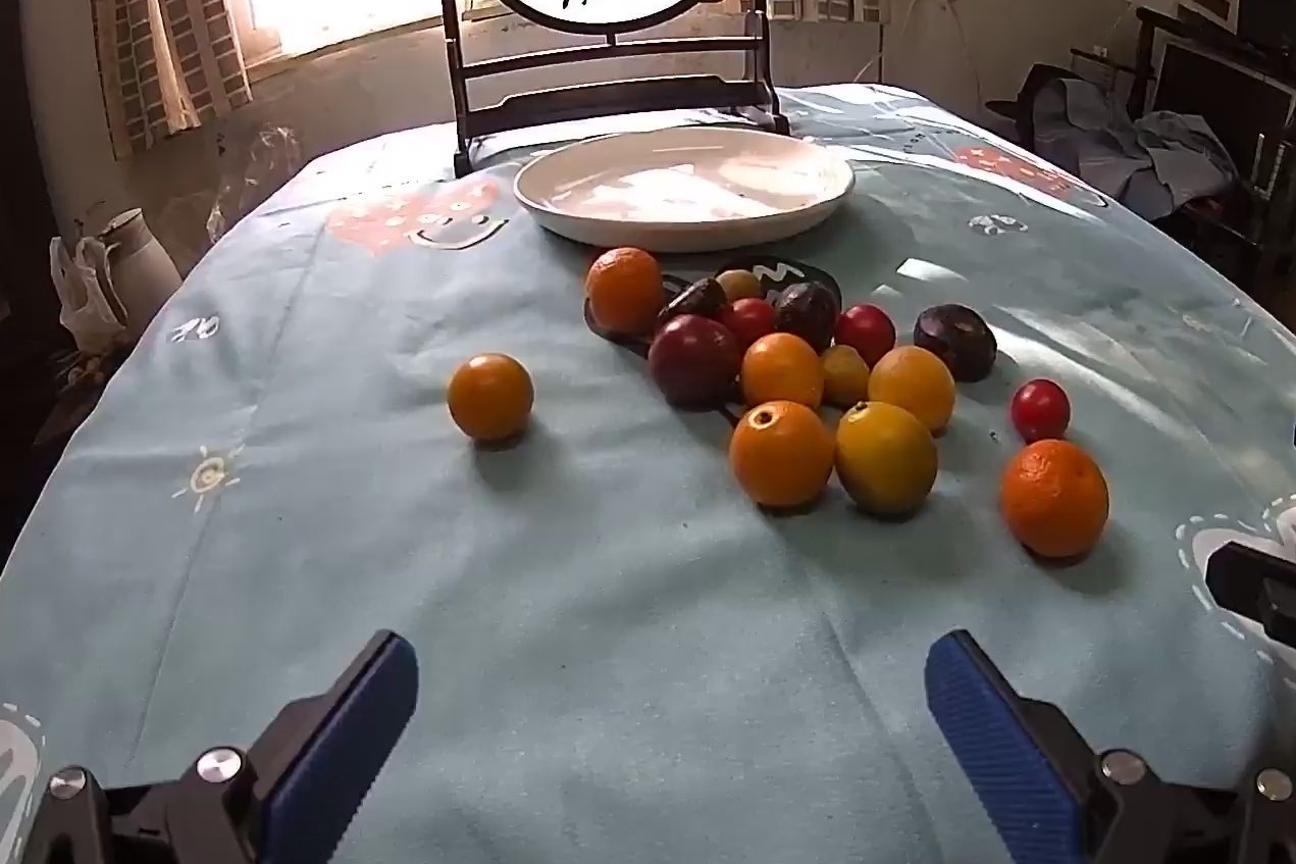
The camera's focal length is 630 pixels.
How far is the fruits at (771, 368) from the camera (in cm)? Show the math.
Real span ≈ 3.5 cm
Opposite edges: (741, 367), (823, 371)
Apparent span = √((823 − 741)² + (371 − 367)²) = 82 px
Depth = focal length × real span ÷ apparent span = 630 × 3.5 ÷ 82 = 26.9 cm
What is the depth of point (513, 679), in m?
0.18
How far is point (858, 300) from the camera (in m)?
0.34
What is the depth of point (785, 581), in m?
0.20
